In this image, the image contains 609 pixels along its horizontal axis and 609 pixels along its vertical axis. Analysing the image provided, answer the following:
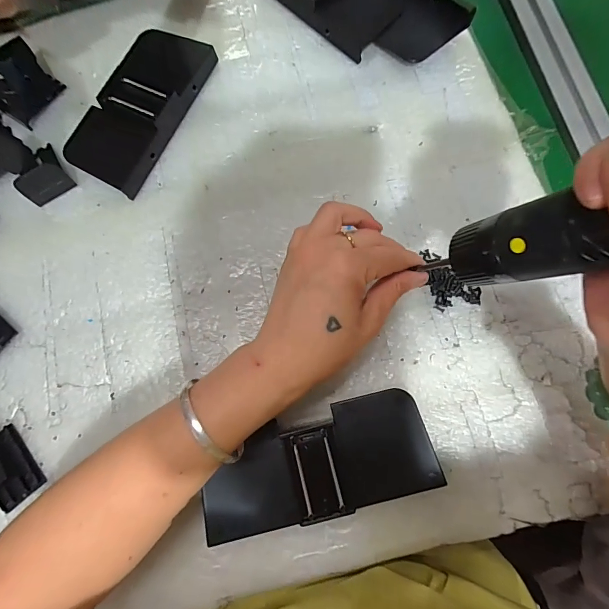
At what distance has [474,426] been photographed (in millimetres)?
283

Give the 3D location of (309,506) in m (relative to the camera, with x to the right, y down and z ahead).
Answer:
(0.003, 0.136, 0.254)

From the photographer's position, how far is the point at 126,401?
302 mm

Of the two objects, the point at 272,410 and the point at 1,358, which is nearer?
the point at 272,410

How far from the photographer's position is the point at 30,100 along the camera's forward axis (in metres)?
0.35

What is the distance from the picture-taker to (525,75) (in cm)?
36.2

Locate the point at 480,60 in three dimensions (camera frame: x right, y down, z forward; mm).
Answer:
(167, -232, 359)

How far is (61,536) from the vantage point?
192 millimetres

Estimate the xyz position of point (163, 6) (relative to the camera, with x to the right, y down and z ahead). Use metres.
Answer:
(-0.151, -0.319, 0.404)

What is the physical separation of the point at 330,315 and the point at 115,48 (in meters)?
0.38

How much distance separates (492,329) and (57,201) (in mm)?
394

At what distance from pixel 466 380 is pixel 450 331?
40 mm

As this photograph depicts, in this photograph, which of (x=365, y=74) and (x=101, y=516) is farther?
(x=365, y=74)

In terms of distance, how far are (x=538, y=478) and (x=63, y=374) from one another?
0.37 m

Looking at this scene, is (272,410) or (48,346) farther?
(48,346)

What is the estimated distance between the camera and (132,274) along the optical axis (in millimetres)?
325

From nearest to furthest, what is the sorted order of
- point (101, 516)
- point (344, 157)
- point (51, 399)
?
point (101, 516), point (51, 399), point (344, 157)

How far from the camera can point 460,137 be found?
340 mm

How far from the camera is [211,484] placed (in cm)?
26.4

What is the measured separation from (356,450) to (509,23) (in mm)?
432

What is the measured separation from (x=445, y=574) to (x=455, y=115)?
38.1 centimetres

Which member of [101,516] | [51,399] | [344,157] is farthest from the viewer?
[344,157]

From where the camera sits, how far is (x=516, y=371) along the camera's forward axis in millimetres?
291
